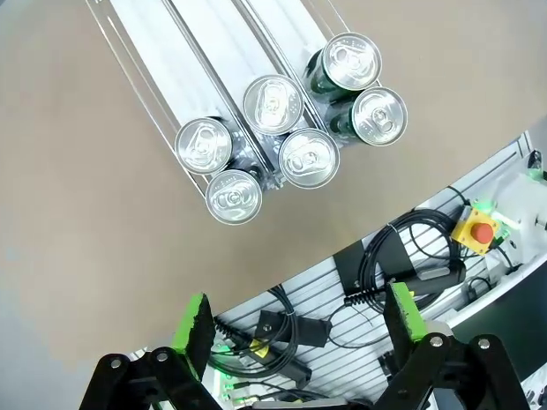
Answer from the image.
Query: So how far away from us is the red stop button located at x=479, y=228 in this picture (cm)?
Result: Somewhere near 48.7 cm.
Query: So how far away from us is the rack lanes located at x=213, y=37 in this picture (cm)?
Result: Somewhere near 36.0 cm.
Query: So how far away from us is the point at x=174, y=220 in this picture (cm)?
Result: Somewhere near 42.1 cm.
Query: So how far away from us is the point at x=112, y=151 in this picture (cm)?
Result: Somewhere near 39.6 cm.
